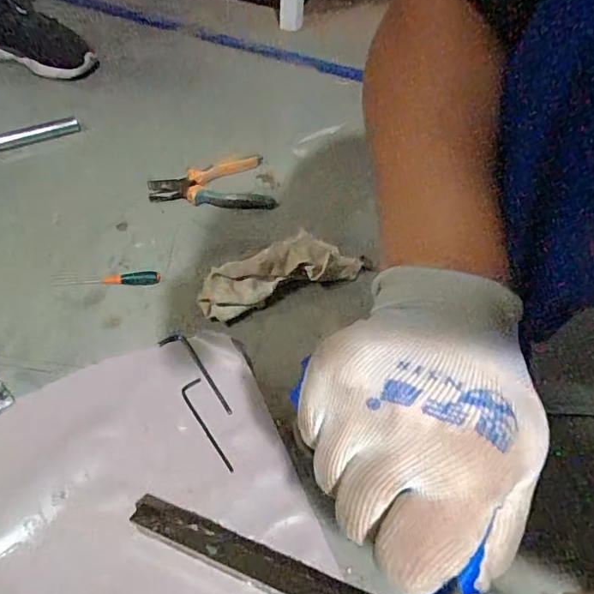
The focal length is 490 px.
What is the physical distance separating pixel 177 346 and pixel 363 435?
421 mm

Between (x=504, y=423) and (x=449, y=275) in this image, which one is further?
(x=449, y=275)

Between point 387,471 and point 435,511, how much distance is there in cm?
2.1

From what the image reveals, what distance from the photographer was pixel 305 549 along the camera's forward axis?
1.508ft

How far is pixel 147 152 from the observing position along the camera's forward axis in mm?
1268

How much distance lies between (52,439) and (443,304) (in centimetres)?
44.7

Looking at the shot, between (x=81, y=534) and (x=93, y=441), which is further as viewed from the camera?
(x=93, y=441)

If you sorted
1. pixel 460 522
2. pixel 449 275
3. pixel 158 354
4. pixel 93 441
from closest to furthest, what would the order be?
pixel 460 522, pixel 449 275, pixel 93 441, pixel 158 354

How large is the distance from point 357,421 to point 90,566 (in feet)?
1.252

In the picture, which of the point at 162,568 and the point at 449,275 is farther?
the point at 162,568

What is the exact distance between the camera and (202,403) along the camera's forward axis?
539mm

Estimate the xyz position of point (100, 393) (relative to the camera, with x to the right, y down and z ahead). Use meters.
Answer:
(-0.219, 0.107, 0.531)

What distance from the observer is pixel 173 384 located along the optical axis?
548 millimetres

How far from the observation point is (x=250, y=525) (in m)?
0.472

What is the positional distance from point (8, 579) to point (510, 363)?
1.527 ft

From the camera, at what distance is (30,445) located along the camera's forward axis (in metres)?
0.493

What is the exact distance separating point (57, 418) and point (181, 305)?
0.647 ft

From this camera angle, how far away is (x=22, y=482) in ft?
1.550

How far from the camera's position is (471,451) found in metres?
0.172

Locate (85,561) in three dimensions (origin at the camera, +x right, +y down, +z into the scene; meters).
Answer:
(-0.196, 0.244, 0.440)

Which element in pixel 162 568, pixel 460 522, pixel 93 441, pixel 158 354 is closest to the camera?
pixel 460 522

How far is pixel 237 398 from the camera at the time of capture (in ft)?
1.786

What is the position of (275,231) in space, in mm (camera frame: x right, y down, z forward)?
(-32, -97, 713)
